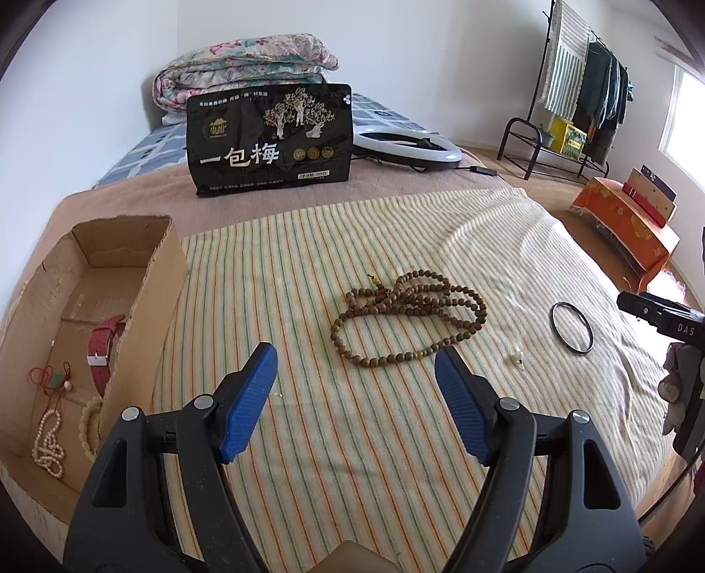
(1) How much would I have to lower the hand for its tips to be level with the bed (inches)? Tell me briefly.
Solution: The drop is 2.4 inches.
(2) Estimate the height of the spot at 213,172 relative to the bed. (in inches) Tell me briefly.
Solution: Its height is 1.4 inches.
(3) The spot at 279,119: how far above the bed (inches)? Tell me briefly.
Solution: Its height is 3.7 inches.
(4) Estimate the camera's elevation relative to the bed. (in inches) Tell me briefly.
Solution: The camera is at 7.1 inches.
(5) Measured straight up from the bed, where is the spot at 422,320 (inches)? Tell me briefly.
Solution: It's 0.0 inches up.
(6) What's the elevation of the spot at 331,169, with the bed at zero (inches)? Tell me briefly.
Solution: It's 0.7 inches up.
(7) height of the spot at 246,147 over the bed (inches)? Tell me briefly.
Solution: It's 2.4 inches up.
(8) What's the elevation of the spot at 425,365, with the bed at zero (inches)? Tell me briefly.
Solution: Its height is 0.0 inches.
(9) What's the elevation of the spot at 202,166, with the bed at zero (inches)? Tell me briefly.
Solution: It's 1.8 inches up.
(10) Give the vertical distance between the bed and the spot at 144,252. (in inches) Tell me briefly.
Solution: It's 1.0 inches up.
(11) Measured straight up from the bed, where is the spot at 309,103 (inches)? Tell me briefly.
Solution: Its height is 4.5 inches.
